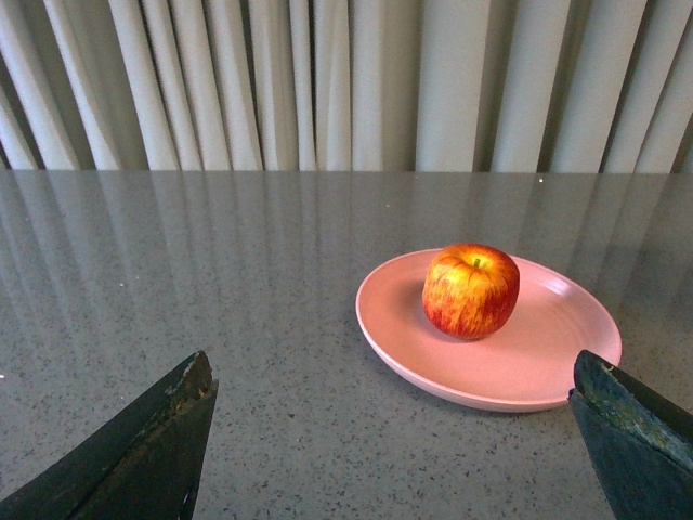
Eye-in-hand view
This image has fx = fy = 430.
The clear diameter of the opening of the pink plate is 184 mm.
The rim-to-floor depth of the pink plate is 25 mm.
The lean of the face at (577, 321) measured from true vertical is 51°.
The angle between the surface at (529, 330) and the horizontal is 4°.
